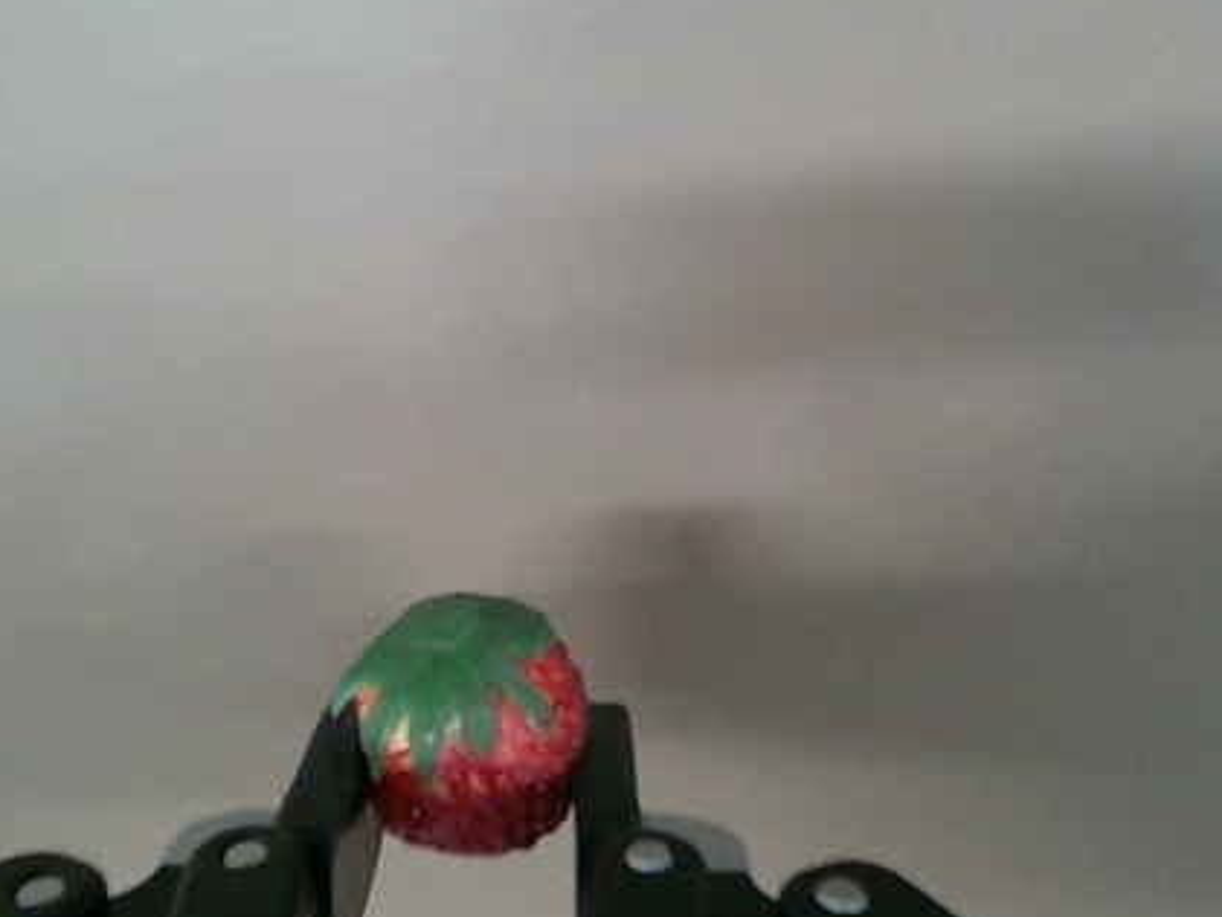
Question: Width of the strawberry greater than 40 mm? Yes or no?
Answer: No

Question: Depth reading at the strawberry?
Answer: 136 mm

